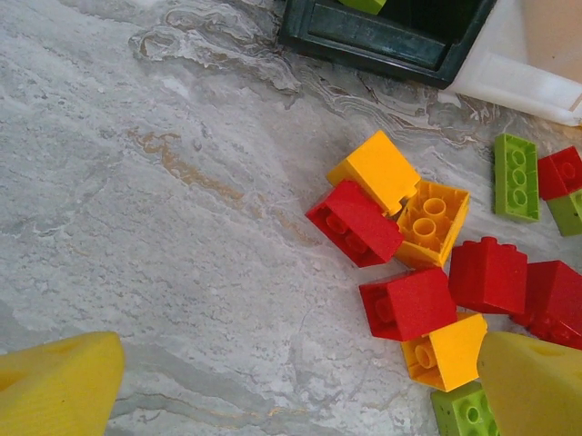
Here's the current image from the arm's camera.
### how do i move the hand so it points straight at the orange-yellow plastic lego brick at (376, 165), left/right and up/down
Use a full sentence.
Lining up the fingers on the orange-yellow plastic lego brick at (376, 165) means moving them 0.044 meters to the right and 0.011 meters up.

### What is the forward (approach-axis) distance from the jaw tips to the red lego at (348, 215)? Use a full sentence.
Ignoring sideways offset, the red lego at (348, 215) is ahead of the fingertips along the gripper's axis by 0.105 meters.

### Estimate the straight-line distance from the gripper tips to the green brick at (516, 153). Use a full sentence.
The green brick at (516, 153) sits 0.259 meters from the gripper's fingertips.

### How much left-right adjustment before the fingers are lined up with the red lego at (348, 215)? Use a full sentence.
The side offset from the fingertips to the red lego at (348, 215) works out to 0.026 meters to the right.

### Along the gripper's pointing direction, how far is the fingertip plane from the orange-yellow plastic lego brick at (376, 165)? Use a full sentence.
The forward offset of the orange-yellow plastic lego brick at (376, 165) from the gripper's fingertips along the approach axis is 0.128 meters.

